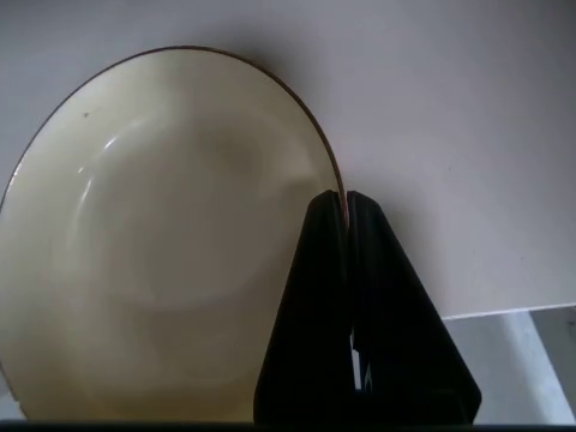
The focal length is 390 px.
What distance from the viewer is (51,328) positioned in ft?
0.549

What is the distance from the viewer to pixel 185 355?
0.167m

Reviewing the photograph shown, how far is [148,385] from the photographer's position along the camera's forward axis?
0.163 metres

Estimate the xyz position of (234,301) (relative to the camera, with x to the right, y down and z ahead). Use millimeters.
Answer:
(-22, 36, 167)

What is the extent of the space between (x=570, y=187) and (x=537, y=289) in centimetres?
4.1

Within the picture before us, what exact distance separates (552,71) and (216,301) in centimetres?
16.7

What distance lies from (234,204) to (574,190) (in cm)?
13.4

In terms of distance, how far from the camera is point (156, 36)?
0.673 ft

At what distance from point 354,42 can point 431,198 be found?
0.079 meters

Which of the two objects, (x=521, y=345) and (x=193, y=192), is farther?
(x=521, y=345)

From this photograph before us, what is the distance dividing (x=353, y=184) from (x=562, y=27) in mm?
107

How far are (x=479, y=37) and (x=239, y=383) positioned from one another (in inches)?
6.81

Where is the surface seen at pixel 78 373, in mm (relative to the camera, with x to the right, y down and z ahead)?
(-84, 64, 163)

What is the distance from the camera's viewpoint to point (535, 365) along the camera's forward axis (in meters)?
0.464

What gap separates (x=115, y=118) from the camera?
0.178 m

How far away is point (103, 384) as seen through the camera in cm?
16.3

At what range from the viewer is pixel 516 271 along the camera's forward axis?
0.139 meters

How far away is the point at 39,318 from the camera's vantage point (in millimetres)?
166

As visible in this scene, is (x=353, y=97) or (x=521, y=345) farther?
(x=521, y=345)

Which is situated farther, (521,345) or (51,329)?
(521,345)

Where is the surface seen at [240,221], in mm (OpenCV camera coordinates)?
(-20, 2, 170)
